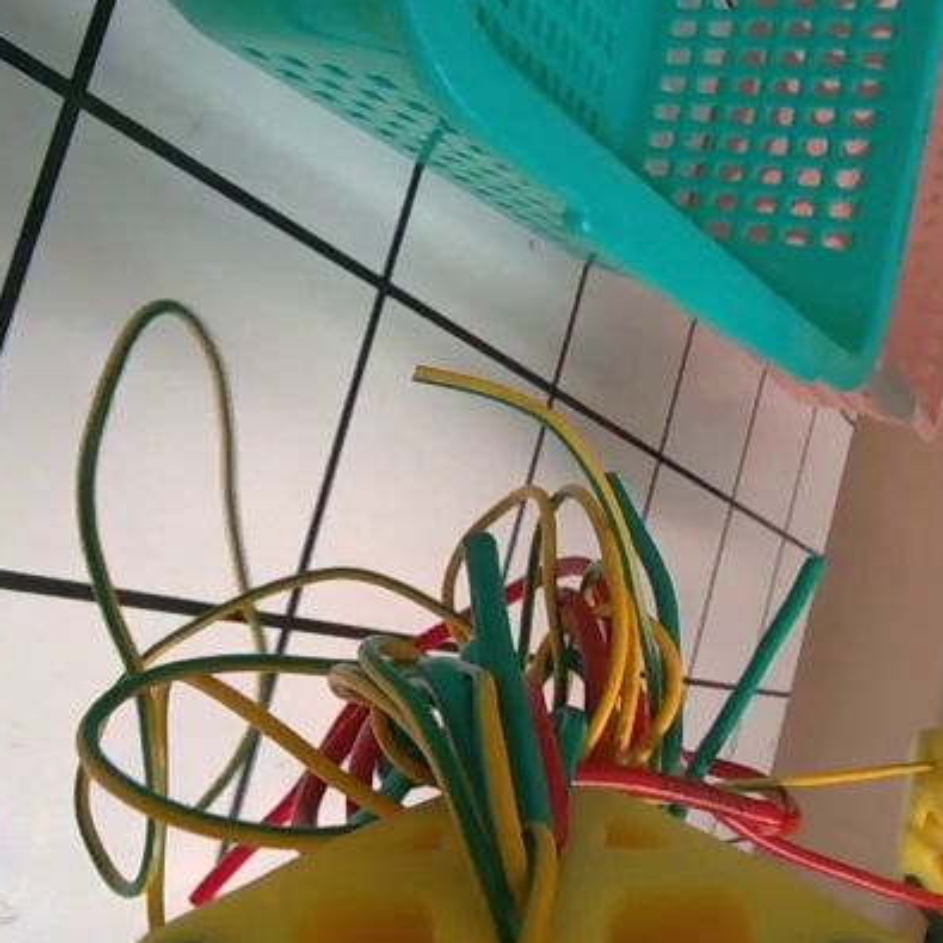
Is the gripper going to be short of the teal basket at (691, 96) even after moving 10cm in the direction it points?
Yes
The teal basket at (691, 96): lateral and vertical shift needed to align the TCP? Round it. Tell me briefly.
7cm to the right and 5cm up.
